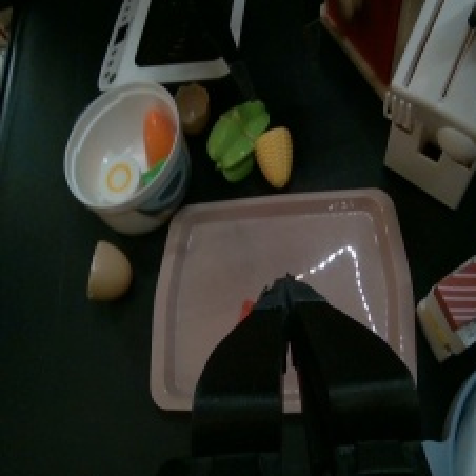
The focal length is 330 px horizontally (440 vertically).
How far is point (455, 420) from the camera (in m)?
0.18
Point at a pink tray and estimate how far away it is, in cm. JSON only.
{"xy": [213, 270], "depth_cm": 30.6}
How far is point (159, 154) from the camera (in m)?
0.34
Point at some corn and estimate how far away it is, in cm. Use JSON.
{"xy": [274, 156], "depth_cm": 31.2}
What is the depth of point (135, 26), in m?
0.41
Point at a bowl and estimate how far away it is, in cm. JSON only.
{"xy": [131, 148], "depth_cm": 35.4}
